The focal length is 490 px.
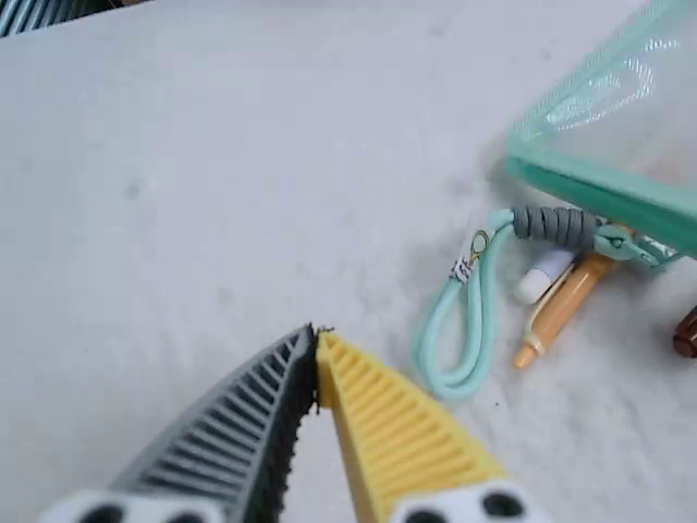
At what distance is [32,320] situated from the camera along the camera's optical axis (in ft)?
0.874

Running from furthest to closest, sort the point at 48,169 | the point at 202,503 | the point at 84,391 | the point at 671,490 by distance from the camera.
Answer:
the point at 48,169, the point at 84,391, the point at 671,490, the point at 202,503

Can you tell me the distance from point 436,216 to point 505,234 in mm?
36

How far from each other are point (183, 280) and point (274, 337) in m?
0.064

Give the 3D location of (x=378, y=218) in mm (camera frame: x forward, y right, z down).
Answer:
(256, 15, -23)

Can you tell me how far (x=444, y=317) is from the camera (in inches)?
8.75

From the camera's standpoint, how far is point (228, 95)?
33.0 cm

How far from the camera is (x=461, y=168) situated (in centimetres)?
26.3

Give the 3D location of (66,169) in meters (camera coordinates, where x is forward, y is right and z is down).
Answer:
(0.325, -0.186, -0.062)

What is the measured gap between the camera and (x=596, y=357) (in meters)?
0.201

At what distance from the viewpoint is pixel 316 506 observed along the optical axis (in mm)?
193

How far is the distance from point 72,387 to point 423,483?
0.217 meters

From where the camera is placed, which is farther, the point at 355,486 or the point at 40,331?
the point at 40,331

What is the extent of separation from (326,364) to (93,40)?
0.399 m

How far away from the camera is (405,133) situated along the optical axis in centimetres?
28.3

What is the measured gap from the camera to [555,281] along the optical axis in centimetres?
21.9

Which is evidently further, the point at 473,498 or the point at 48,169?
the point at 48,169

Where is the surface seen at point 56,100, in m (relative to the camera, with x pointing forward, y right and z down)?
(0.367, -0.219, -0.121)

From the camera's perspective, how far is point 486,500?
0.252ft

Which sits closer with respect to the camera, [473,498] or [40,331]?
[473,498]

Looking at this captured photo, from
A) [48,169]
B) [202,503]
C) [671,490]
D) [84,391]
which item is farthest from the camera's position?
[48,169]

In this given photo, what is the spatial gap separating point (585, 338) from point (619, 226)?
50 millimetres

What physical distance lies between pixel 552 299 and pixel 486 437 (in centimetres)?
6.6
